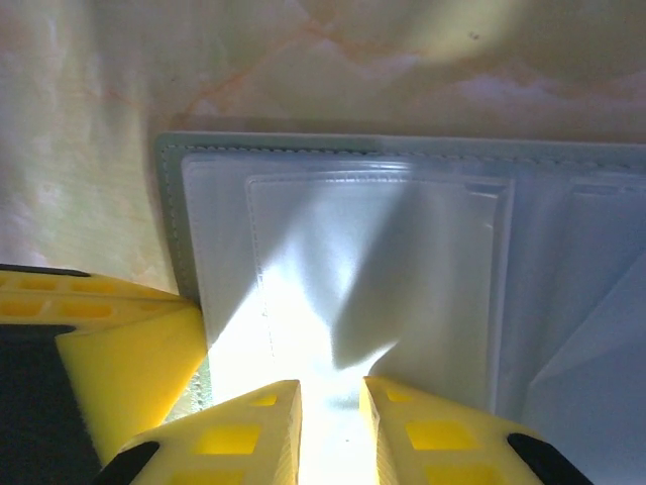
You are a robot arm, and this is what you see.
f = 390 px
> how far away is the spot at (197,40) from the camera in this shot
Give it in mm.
91 mm
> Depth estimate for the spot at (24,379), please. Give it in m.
0.070 m
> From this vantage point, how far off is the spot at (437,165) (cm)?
7.2 cm
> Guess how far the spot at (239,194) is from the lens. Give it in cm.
9.2 cm
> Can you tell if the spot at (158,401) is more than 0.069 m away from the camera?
yes
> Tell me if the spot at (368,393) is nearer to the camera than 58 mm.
no
